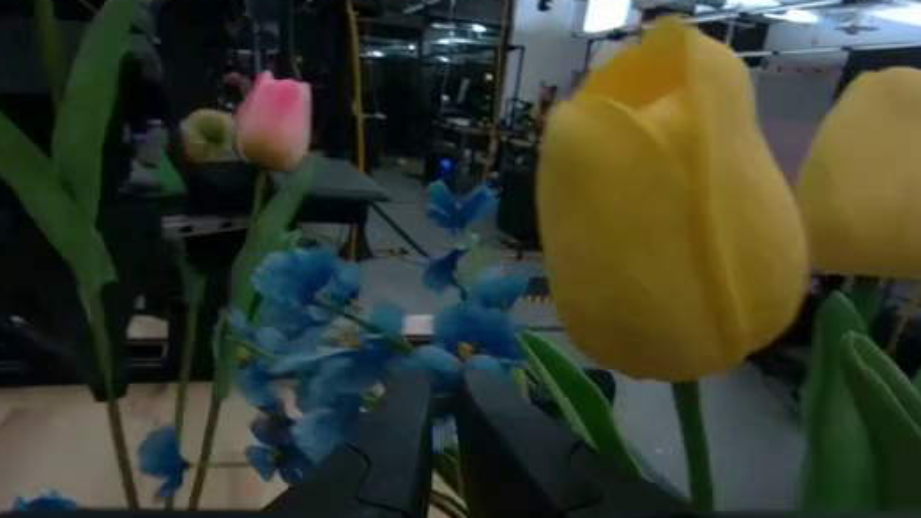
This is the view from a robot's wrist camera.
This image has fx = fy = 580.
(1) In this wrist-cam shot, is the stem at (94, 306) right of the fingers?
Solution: nope
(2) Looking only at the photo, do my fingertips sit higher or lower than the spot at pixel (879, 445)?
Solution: higher
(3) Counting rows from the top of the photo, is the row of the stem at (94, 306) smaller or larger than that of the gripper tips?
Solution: smaller
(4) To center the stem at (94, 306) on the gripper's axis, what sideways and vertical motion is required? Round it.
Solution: left by 12 cm and down by 2 cm
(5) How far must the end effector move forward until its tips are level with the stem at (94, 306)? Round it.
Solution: 10 cm
